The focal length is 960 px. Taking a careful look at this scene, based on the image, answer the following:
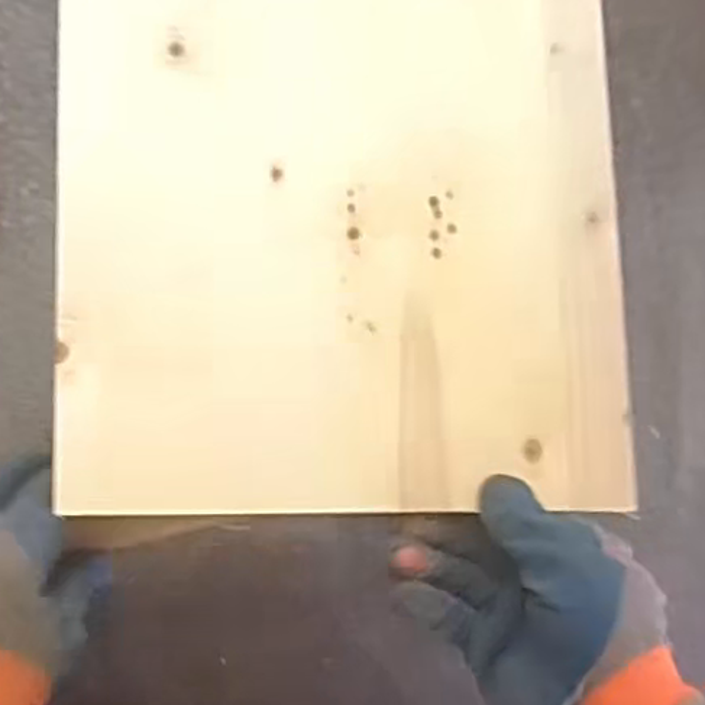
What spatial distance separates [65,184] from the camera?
0.479 metres

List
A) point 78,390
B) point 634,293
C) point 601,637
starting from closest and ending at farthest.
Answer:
point 601,637
point 78,390
point 634,293

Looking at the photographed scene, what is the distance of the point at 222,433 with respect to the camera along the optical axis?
0.463 meters

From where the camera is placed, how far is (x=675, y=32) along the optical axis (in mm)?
579

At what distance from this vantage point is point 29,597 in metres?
0.414

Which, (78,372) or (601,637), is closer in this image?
(601,637)

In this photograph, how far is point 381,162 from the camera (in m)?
0.511

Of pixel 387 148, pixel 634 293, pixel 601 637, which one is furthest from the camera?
pixel 634 293

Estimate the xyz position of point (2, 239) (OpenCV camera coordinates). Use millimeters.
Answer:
(-192, -61, 513)

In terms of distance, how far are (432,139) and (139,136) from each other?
0.152 m

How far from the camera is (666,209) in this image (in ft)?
1.898

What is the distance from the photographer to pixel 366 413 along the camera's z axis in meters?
0.479

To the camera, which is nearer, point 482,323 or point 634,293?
point 482,323

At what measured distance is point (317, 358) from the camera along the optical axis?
48.1 centimetres

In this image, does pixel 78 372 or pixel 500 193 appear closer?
pixel 78 372

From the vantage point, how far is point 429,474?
0.477 metres

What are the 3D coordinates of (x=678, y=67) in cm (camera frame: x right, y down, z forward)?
(18.2, -15.9, 58.2)

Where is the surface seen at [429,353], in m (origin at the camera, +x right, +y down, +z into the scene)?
(0.037, 0.002, 0.490)

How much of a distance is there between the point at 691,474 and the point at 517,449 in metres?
0.142

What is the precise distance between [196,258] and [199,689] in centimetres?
24.3

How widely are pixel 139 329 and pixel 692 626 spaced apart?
1.193 ft

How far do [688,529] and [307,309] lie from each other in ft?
0.869

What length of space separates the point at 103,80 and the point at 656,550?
40.5cm
